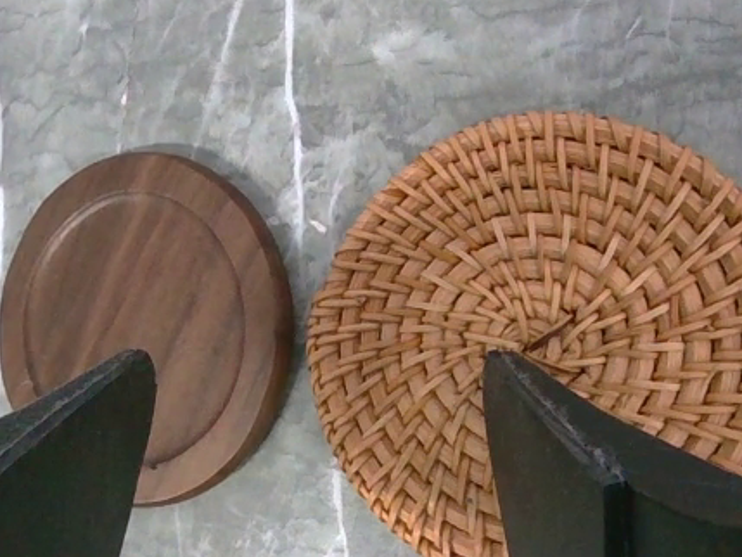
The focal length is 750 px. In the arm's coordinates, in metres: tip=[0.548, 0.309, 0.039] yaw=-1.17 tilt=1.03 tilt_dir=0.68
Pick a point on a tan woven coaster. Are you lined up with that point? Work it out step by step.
Tan woven coaster: pixel (559, 320)
Spot straight below the gripper: (351, 365)
Offset right in the picture ~ 0.045 m
Offset up in the picture ~ 0.009 m
Picture right, in the arm's axes = (cos(yaw), sin(yaw)) = (cos(-1.17), sin(-1.17)) = (0.390, -0.921)
Picture up, in the arm's axes = (-sin(yaw), cos(yaw)) = (0.921, 0.390)
Move = offset right * picture right + offset up * picture up = 0.045 * (0.390, -0.921) + 0.009 * (0.921, 0.390) = (0.026, -0.038) m
Goal = tip + move = (0.548, 0.309) + (0.026, -0.038) = (0.574, 0.271) m
Distance to move = sqrt(0.026**2 + (-0.038)**2) = 0.046 m
Lined up (within 0.02 m)? 0.046 >= 0.02, so no
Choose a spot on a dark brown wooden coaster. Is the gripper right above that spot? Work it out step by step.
Dark brown wooden coaster: pixel (135, 320)
Spot straight below the gripper: (351, 365)
Offset right in the picture ~ -0.062 m
Offset up in the picture ~ 0.011 m
Picture right, in the arm's axes = (cos(yaw), sin(yaw)) = (cos(-1.17), sin(-1.17)) = (0.390, -0.921)
Picture up, in the arm's axes = (-sin(yaw), cos(yaw)) = (0.921, 0.390)
Move = offset right * picture right + offset up * picture up = -0.062 * (0.390, -0.921) + 0.011 * (0.921, 0.390) = (-0.014, 0.061) m
Goal = tip + move = (0.548, 0.309) + (-0.014, 0.061) = (0.534, 0.370) m
Distance to move = sqrt((-0.014)**2 + 0.061**2) = 0.063 m
Lined up (within 0.02 m)? 0.063 >= 0.02, so no
